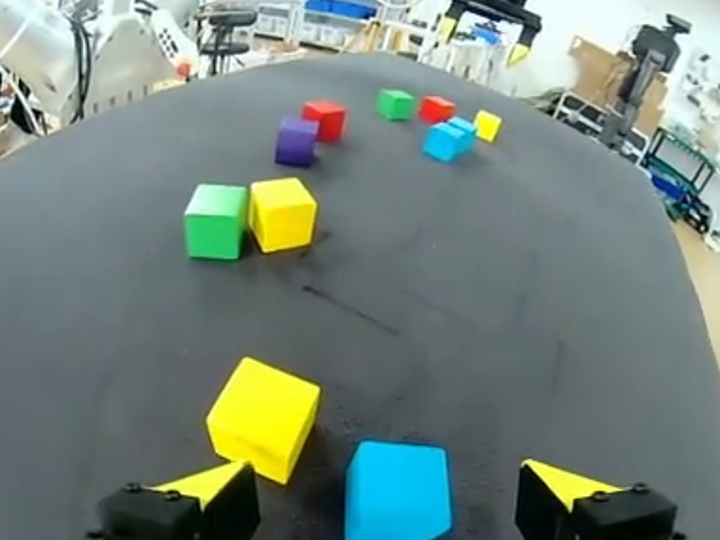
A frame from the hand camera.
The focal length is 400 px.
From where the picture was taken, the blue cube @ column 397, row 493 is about 4 inches away.
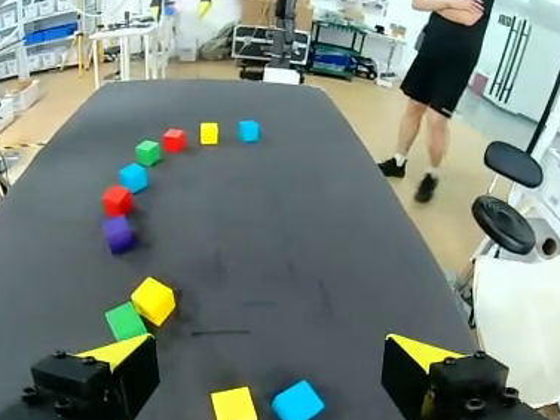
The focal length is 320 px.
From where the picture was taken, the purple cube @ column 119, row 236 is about 13 inches away.
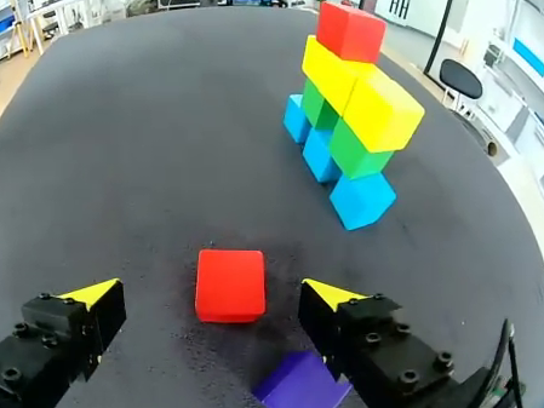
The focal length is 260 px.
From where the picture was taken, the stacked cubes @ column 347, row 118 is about 5 inches away.
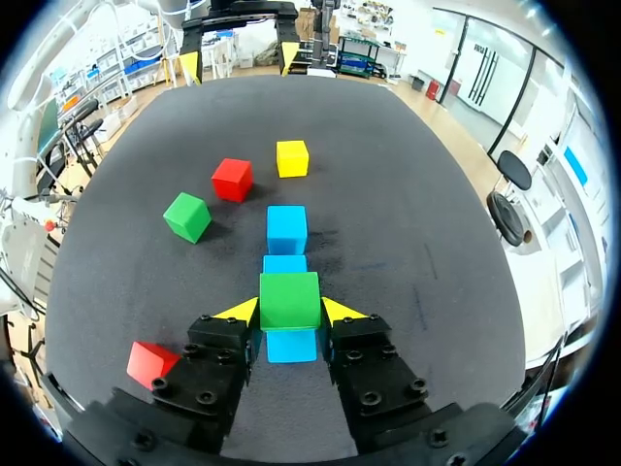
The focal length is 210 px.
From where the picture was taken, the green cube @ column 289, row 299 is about 4 inches away.
